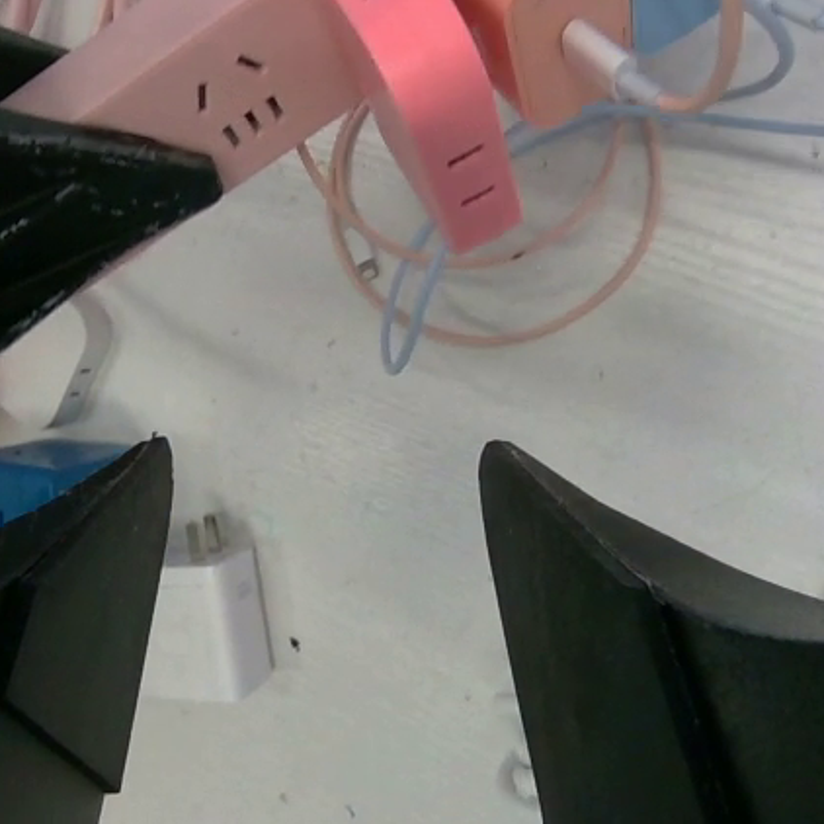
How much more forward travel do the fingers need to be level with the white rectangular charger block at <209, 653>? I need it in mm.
26 mm.
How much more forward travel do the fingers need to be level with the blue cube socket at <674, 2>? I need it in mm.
77 mm.
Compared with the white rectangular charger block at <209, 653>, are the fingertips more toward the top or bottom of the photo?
Top.
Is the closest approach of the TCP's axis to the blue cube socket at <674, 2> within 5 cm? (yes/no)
No.
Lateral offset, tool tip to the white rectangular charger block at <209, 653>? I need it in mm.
47 mm to the left.
